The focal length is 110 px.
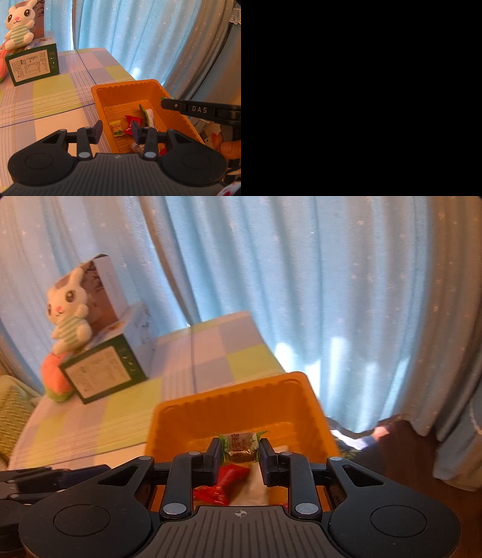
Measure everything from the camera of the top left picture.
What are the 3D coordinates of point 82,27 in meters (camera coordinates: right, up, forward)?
(-0.207, 0.400, 0.555)

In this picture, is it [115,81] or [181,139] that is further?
[115,81]

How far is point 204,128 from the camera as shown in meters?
0.966

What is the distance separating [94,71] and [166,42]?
59.5 centimetres

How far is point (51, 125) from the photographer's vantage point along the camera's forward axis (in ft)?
0.810

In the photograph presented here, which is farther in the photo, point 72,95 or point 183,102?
point 72,95

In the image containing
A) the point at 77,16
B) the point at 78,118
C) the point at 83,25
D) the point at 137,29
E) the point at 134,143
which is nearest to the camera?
the point at 134,143

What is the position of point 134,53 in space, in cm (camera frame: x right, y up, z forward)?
(11.9, 29.5, 75.0)

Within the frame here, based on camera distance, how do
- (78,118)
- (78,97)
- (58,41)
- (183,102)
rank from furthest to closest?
(58,41), (78,97), (78,118), (183,102)

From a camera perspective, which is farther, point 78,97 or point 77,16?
point 77,16

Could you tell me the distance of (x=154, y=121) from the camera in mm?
315

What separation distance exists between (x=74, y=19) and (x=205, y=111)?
2.109ft

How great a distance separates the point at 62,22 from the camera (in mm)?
446

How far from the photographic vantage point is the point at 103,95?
296mm

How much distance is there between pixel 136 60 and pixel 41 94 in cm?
70.0

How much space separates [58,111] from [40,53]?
0.209 metres

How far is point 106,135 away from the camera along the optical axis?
0.196 metres

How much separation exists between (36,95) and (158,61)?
2.677 ft

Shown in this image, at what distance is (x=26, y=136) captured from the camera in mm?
202

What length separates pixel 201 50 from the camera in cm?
74.2

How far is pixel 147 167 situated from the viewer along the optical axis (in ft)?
0.160

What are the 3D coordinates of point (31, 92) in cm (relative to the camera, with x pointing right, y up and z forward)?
(-29.3, 1.1, 30.0)

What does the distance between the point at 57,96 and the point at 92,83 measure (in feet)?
0.423
